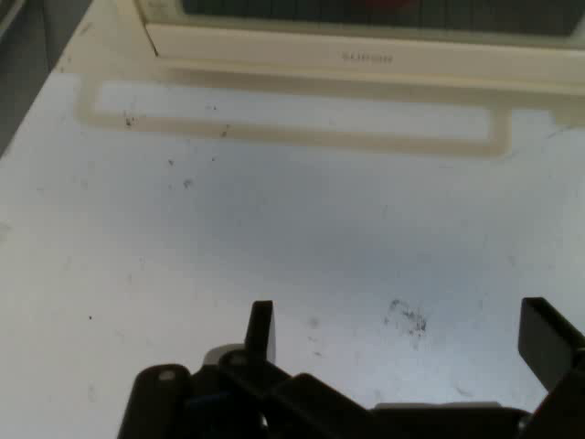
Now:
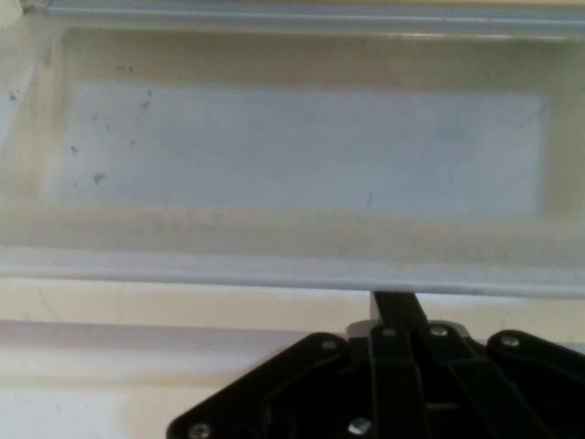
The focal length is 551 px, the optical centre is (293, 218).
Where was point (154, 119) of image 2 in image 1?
[233, 137]
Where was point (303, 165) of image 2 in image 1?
[340, 174]
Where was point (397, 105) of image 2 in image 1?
[412, 134]
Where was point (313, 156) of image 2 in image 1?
[349, 168]
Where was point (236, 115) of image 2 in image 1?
[292, 137]
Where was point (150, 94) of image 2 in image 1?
[231, 120]
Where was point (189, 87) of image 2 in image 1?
[259, 116]
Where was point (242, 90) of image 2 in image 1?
[298, 119]
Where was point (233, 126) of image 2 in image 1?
[290, 145]
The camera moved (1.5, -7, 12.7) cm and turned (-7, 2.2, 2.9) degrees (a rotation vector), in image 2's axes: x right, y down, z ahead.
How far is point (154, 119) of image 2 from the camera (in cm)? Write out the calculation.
Same point in image 1: (233, 137)
Lens distortion: small
Without the rotation = (233, 137) rotated by (7, -2.2, -2.9) degrees = (204, 70)
Shift in x = 204 - 154 = 50 px
Pixels from centre = 204 - 293 = -89 px
Depth = (focal length × move right - pixels from centre × move ahead) / shift = (551 × 1.5 - (-89) × 12.7) / 50 = (826.5 - (-1130.3)) / 50 = 1956.8 / 50 = 39.1 cm
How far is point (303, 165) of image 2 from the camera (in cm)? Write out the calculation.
Same point in image 1: (340, 174)
Lens distortion: small
Without the rotation = (340, 174) rotated by (7, -2.2, -2.9) degrees = (315, 104)
Shift in y = 104 - 165 = -61 px
Pixels from centre = 104 - 218 = -114 px
Depth = (focal length × move down - pixels from centre × move ahead) / shift = (551 × (-7) - (-114) × 12.7) / (-61) = (-3857 - (-1447.8)) / (-61) = -2409.2 / (-61) = 39.5 cm
